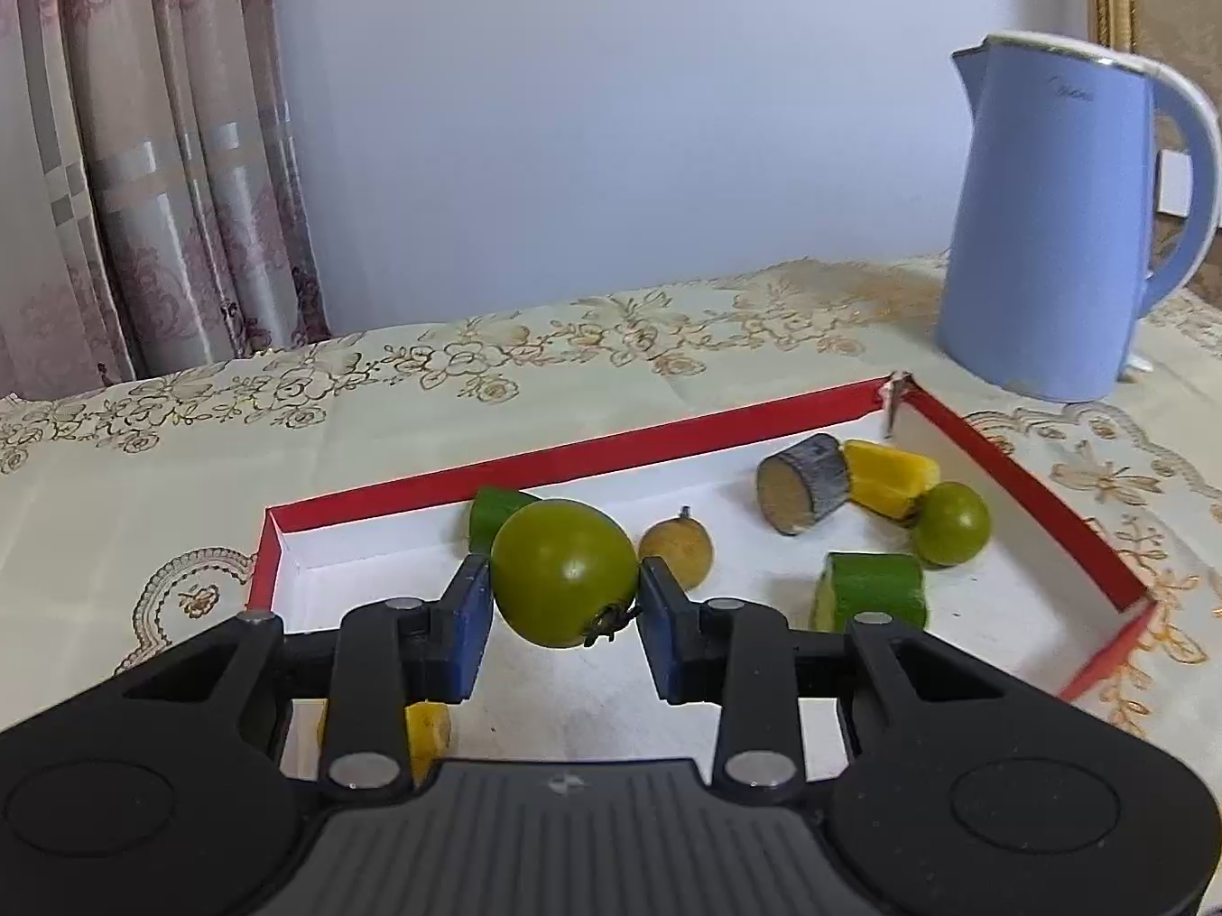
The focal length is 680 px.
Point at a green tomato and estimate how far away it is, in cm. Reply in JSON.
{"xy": [563, 573], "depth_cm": 14.0}
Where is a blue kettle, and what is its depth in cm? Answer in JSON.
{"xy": [1067, 216], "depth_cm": 31.8}
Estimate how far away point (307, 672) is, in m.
0.093
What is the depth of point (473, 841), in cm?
4.9
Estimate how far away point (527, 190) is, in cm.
106.5
